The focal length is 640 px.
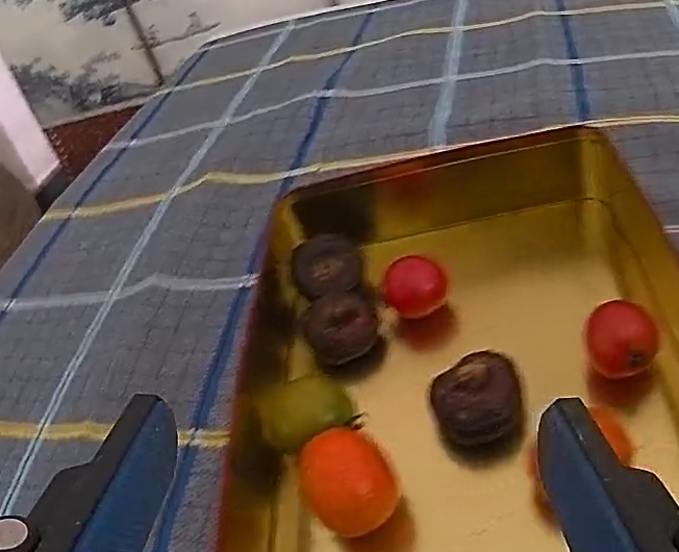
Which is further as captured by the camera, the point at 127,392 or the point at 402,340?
the point at 127,392

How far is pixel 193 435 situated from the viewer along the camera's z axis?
300 mm

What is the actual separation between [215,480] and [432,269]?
0.140 metres

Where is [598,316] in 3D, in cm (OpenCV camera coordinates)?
(10.5, 1.7, 24.6)

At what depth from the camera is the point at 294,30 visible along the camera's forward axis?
2.286ft

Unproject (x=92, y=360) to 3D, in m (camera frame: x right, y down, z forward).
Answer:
(-0.148, 0.052, 0.361)

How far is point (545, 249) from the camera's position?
1.045ft

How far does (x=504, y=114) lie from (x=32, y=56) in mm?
1552

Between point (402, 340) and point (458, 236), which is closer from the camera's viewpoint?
point (402, 340)

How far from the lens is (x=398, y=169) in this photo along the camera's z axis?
33.0 centimetres

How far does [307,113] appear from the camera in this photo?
0.513 metres

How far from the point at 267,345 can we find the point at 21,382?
0.626 feet

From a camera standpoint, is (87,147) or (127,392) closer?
(127,392)

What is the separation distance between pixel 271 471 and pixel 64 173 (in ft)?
5.982

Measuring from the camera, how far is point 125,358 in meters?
0.350

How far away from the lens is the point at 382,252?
0.352 meters

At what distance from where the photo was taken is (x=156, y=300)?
385 mm

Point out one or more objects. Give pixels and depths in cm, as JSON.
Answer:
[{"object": "checked bench", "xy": [455, 74], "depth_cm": 49.7}]
